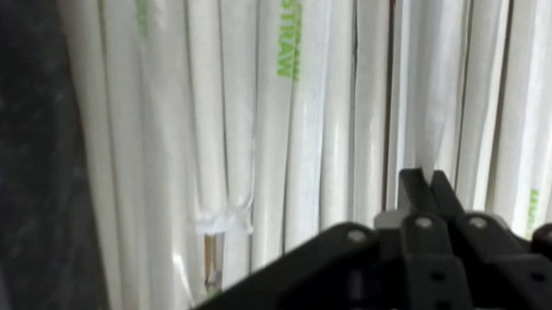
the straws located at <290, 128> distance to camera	21 cm
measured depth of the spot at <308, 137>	21 cm
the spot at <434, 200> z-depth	14 cm
